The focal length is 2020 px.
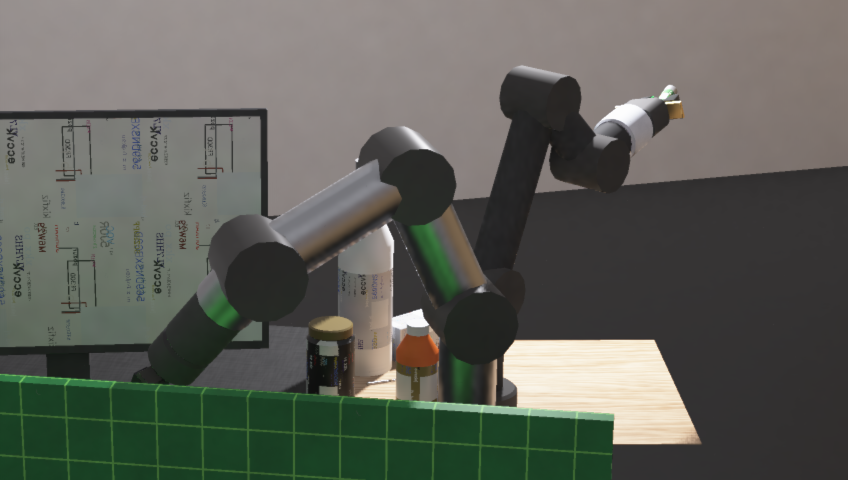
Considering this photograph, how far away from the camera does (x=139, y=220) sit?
2.550 metres

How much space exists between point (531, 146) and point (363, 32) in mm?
3048

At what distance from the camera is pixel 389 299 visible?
278.8cm

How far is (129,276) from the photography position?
2.571 metres

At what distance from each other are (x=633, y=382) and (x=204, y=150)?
27.49 inches

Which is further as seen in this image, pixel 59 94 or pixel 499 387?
pixel 59 94

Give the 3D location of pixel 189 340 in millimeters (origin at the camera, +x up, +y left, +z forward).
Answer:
(-115, 268, 2304)

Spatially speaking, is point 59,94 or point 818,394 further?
point 59,94

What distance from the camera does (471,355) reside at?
8.026 feet

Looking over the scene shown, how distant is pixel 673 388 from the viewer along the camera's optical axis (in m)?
2.780

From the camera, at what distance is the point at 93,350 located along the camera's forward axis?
259.8 centimetres

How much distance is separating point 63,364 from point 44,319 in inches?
2.77

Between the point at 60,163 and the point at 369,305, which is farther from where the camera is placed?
the point at 369,305

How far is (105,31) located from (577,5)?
1.365m

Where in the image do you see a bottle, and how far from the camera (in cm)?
[417, 364], 263.6 cm

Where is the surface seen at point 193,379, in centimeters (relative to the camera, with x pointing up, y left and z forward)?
(-16.3, 26.9, 235.3)

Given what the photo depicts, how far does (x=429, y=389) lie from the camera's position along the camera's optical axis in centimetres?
265.3

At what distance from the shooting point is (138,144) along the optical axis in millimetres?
2518
